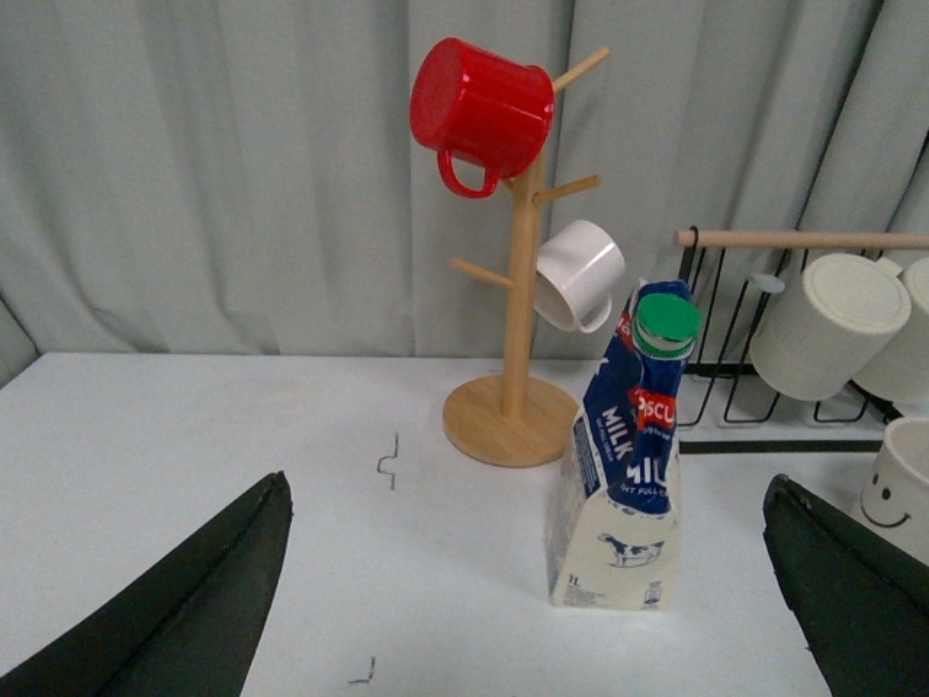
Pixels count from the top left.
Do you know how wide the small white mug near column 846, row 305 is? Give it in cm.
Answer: 7.6 centimetres
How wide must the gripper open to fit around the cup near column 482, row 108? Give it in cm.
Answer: 8.9 centimetres
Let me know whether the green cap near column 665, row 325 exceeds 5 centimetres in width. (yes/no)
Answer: No
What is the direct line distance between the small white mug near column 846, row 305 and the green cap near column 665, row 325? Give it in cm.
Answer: 22.8 centimetres
